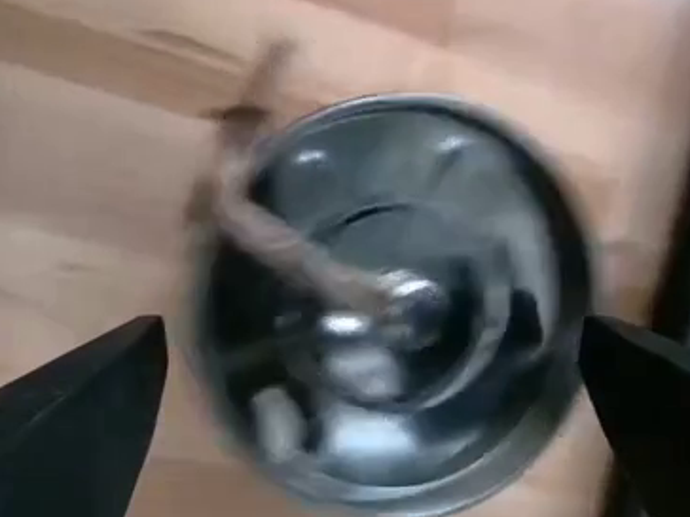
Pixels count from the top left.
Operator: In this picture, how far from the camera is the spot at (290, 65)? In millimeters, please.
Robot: 192
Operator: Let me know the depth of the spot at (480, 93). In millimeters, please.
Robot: 207
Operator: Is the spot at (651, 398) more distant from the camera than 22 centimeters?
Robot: No
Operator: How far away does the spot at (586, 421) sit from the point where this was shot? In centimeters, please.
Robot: 24.6
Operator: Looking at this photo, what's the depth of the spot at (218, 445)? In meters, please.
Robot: 0.212
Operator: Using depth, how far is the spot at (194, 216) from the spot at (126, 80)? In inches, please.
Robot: 1.8
